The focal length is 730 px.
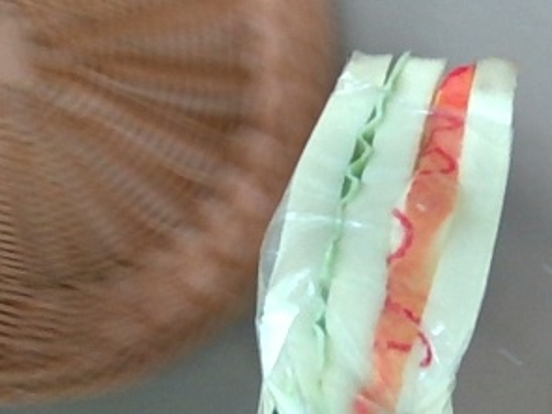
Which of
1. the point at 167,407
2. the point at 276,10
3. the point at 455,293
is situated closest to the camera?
the point at 455,293

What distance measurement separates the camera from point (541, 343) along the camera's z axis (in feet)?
1.063

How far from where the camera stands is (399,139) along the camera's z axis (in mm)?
167

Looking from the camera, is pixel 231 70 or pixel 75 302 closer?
pixel 231 70

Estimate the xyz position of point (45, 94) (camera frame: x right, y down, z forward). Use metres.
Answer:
(-0.099, -0.049, 0.339)

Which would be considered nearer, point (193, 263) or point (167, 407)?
point (193, 263)

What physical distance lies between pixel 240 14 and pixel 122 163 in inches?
3.38

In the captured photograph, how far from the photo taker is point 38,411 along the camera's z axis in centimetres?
39.9

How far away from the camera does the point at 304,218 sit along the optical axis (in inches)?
6.15

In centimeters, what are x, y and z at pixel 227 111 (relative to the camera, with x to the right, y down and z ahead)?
(-2.0, -4.1, 32.1)

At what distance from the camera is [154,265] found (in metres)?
0.340

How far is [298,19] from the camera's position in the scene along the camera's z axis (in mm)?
263

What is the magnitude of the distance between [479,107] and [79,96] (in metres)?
0.214

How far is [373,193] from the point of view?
0.513 ft

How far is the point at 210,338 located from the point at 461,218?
23.3 cm

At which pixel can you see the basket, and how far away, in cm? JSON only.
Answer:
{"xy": [8, 75], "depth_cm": 34.2}

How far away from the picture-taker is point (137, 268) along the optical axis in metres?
0.344

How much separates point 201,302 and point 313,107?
9.1 cm
